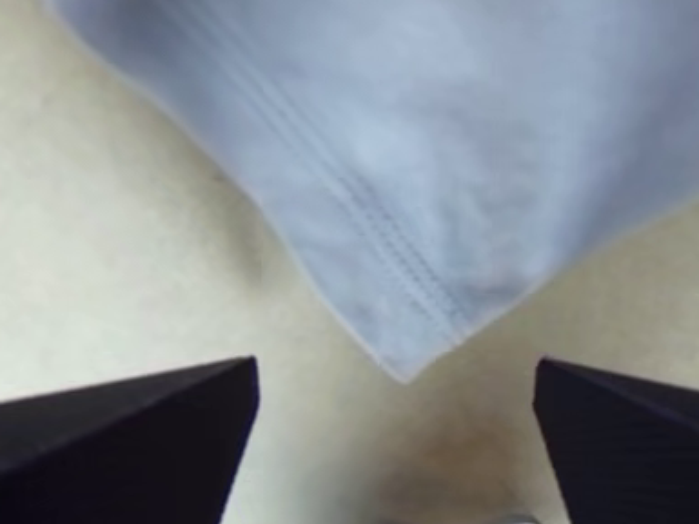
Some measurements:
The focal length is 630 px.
(1) How far from the camera would you say the t-shirt at [440, 131] is? Answer in a sentence.
Solution: Along the camera's viewing axis, the t-shirt at [440, 131] is 4.4 inches out.
(2) Determine the distance from the point at [549, 254] to the point at [95, 296]. Answer in a sentence.
Solution: A string stretched from the point at [549, 254] to the point at [95, 296] would measure 3.8 inches.
(3) how about the point at [403, 169], is it farther than 8 inches from the camera
True or false?
Solution: False
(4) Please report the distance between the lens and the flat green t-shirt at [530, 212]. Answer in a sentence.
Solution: I can't see the flat green t-shirt here.
